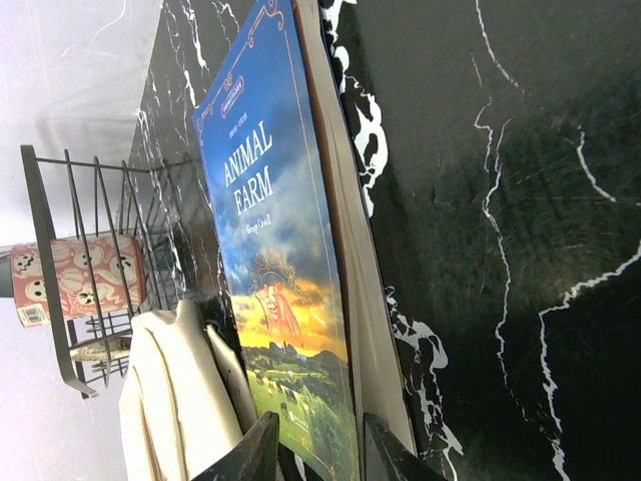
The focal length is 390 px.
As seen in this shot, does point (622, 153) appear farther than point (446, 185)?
No

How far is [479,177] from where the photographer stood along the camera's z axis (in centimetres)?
8.6

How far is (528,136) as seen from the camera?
76 mm

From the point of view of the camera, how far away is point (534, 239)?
79mm

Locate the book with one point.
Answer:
(271, 252)

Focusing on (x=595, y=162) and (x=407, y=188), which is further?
(x=407, y=188)

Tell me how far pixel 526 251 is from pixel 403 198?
3.6 centimetres

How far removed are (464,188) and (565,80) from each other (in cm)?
2.9

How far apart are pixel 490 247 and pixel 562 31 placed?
43 mm

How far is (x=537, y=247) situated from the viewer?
0.258 ft

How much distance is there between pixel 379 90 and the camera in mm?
105

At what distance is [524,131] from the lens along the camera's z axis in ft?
0.251

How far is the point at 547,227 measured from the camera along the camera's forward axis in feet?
0.250

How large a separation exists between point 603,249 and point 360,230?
0.196 feet

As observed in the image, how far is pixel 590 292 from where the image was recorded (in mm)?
72

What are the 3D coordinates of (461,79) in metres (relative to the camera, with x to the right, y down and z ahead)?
(0.030, -0.036, 0.085)

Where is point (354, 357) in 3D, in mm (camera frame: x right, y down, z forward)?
(8, 32, 113)
